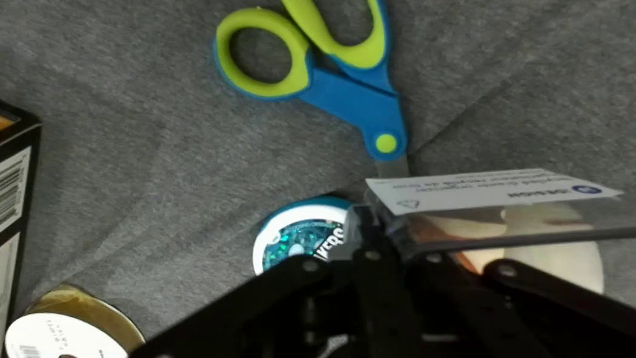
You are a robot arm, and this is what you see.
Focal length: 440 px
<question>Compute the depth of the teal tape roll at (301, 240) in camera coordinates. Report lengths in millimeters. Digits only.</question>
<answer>244</answer>
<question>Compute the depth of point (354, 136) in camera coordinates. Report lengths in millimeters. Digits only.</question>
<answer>239</answer>
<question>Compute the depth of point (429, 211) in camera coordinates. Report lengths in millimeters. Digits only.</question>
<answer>154</answer>
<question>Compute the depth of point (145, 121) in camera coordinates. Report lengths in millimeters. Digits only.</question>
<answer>248</answer>
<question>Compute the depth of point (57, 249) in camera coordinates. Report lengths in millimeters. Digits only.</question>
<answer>299</answer>
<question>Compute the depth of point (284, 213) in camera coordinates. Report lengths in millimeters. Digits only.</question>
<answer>242</answer>
